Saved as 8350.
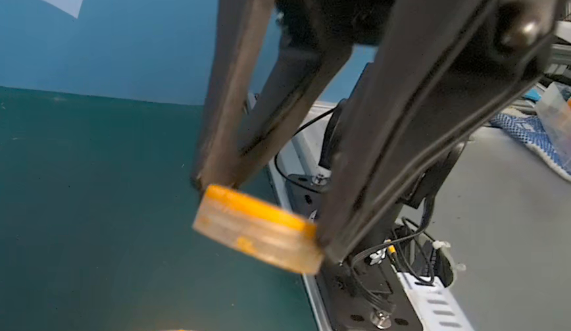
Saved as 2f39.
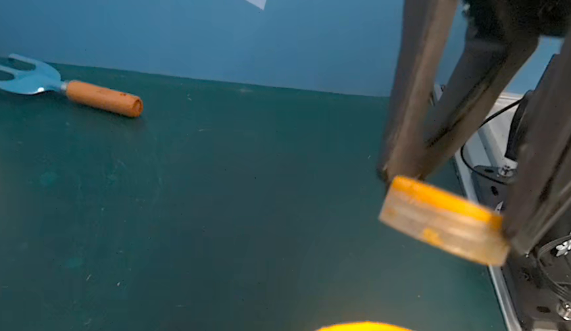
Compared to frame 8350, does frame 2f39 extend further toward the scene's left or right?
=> Left
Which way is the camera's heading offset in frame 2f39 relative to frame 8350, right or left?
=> Left
